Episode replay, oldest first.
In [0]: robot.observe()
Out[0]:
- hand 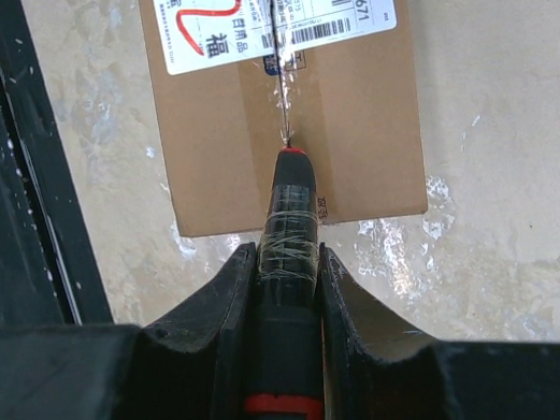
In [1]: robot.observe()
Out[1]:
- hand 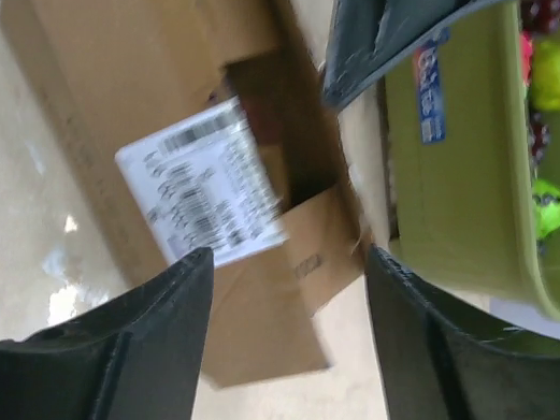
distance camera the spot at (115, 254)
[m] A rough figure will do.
0.30 m
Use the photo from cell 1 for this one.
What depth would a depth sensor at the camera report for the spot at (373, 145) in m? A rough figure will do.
0.47 m
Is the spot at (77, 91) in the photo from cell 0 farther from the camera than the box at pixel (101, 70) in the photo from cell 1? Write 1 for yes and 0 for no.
1
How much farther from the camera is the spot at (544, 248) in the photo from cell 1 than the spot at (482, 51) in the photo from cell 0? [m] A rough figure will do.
0.21 m
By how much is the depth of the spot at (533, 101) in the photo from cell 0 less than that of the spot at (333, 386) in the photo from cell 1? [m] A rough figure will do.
0.12 m
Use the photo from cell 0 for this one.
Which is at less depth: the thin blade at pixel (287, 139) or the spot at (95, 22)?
the thin blade at pixel (287, 139)
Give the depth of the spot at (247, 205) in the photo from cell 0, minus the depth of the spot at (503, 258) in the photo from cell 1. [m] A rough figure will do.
-0.11 m
